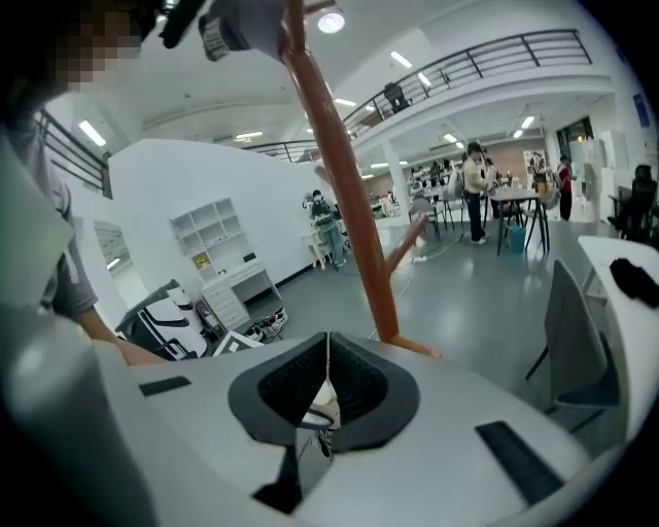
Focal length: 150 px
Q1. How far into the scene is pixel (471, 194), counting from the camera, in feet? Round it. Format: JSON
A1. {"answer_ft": 5}

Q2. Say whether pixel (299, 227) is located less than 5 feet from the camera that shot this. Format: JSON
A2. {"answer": false}

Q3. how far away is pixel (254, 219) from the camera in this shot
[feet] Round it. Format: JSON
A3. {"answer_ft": 8}

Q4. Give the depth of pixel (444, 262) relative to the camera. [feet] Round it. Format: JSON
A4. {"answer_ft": 6}

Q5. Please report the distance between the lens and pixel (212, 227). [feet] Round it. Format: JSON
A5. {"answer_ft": 7}

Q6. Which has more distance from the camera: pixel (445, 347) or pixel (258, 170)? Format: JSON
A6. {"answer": "pixel (258, 170)"}

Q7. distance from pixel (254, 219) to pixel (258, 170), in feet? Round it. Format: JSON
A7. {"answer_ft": 3}

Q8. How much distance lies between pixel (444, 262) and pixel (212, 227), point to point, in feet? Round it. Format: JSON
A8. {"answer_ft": 11}

